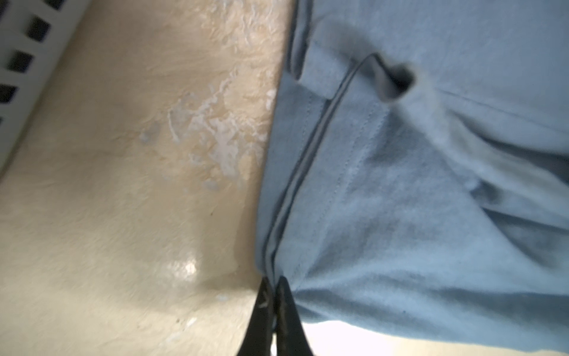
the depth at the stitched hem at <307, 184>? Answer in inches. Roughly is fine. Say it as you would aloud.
four inches
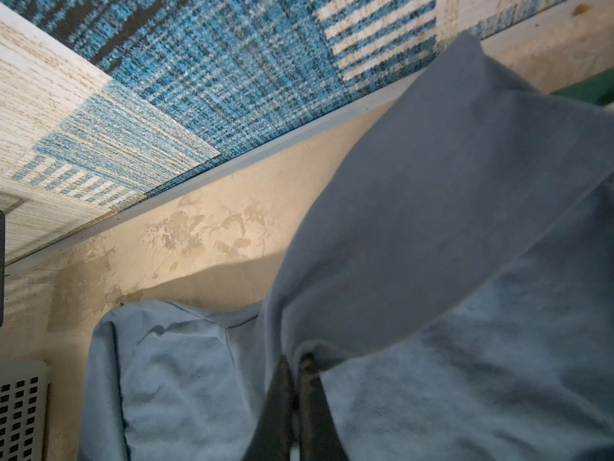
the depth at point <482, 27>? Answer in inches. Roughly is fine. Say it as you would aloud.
seven inches
